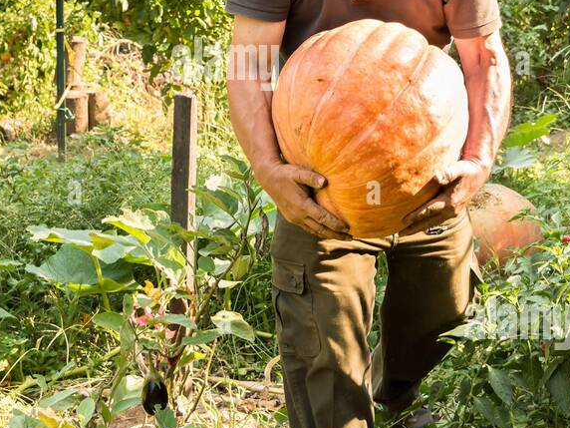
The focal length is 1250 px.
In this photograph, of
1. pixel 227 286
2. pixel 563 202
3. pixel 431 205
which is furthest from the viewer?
pixel 563 202

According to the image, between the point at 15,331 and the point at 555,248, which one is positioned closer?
the point at 555,248

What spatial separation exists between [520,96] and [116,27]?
289 centimetres

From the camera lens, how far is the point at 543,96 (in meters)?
8.12

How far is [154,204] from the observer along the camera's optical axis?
14.3 feet

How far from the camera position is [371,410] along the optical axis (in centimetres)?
288

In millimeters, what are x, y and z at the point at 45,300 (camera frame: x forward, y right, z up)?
(3993, -767, -277)

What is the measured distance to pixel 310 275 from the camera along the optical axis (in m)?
2.82

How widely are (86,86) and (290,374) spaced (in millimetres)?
4679

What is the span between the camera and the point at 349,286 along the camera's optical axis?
2.83 meters

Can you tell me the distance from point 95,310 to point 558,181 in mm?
1777

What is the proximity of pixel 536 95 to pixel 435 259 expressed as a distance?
5.55 metres

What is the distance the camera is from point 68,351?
368 cm

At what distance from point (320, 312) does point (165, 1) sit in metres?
4.40

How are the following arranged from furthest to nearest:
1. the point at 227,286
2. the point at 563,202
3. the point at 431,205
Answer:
the point at 563,202 → the point at 227,286 → the point at 431,205

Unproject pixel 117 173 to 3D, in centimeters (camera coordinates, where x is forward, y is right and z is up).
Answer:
(467, -63, 15)

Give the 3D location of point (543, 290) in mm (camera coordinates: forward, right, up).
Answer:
(2941, 597, -175)

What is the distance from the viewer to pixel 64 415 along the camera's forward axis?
3.41 m

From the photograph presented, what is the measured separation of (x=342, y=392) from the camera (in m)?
2.82

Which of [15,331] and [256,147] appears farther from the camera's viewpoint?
[15,331]

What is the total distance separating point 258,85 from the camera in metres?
2.80

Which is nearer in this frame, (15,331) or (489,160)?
(489,160)

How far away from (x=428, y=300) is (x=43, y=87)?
466 centimetres
